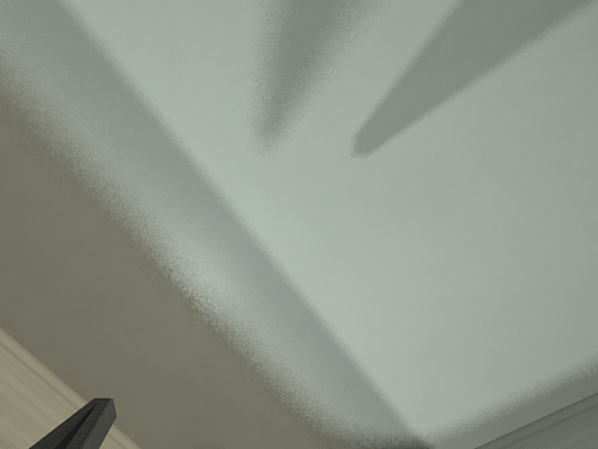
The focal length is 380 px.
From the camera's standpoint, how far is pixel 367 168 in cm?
11.6

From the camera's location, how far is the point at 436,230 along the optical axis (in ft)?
0.41

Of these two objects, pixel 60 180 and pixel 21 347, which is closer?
pixel 60 180

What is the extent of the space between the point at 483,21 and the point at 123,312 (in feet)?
0.47

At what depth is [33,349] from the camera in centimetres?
14.1

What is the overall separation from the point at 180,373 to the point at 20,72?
0.11m

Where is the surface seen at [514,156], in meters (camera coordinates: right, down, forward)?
(0.064, -0.020, 0.115)

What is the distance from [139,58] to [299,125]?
0.156 feet

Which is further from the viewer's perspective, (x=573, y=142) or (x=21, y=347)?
(x=21, y=347)

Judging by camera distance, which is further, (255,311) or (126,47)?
(255,311)

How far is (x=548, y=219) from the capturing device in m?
0.12

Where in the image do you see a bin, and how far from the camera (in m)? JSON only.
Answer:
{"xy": [301, 222], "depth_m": 0.123}

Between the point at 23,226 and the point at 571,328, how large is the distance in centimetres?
18.9

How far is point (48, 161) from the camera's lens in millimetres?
116

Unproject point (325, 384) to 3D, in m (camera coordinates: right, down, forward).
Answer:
(0.010, 0.061, 0.146)

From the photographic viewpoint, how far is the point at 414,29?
0.10 metres

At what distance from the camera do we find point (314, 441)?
15.6 cm

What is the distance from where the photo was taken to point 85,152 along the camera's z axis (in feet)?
0.38
